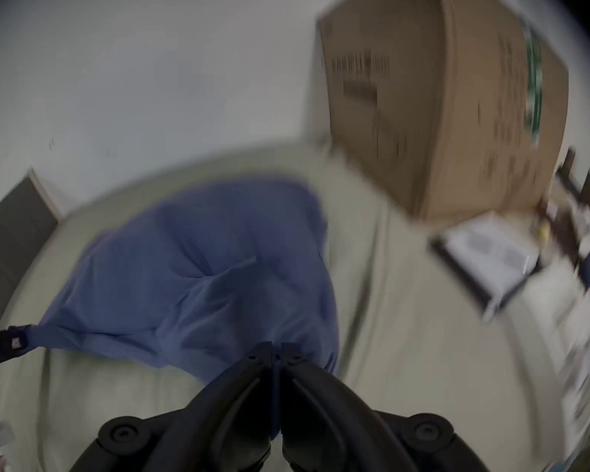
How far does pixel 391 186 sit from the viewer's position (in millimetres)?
411

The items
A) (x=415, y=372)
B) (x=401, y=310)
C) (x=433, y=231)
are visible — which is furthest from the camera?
(x=433, y=231)

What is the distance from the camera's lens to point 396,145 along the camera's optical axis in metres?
0.36

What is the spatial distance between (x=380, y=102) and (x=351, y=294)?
377 mm

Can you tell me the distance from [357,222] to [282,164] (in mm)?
287

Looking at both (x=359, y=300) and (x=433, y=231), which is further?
(x=433, y=231)

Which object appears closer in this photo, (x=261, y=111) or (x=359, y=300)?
(x=359, y=300)

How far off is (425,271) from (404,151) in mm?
213

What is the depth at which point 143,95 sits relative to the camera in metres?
0.56

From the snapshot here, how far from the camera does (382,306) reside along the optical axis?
0.23 meters

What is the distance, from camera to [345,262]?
0.925 feet

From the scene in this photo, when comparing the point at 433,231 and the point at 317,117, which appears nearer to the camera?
the point at 433,231

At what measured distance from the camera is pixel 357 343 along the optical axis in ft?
0.65

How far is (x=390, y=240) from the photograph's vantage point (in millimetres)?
306

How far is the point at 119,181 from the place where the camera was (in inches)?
28.50

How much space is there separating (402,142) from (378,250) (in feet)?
0.69

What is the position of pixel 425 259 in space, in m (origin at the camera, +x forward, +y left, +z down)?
(0.274, -0.189, 0.030)

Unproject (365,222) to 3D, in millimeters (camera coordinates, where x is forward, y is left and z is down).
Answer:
(341, -115, -23)

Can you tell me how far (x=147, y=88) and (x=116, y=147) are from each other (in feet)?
0.97

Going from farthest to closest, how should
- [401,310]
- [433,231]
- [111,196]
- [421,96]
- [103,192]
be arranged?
[103,192], [111,196], [433,231], [421,96], [401,310]

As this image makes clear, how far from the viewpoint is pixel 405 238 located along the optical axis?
30.9 centimetres

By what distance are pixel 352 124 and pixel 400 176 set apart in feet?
0.87

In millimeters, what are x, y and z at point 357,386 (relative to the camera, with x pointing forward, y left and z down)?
(165, -63, 140)
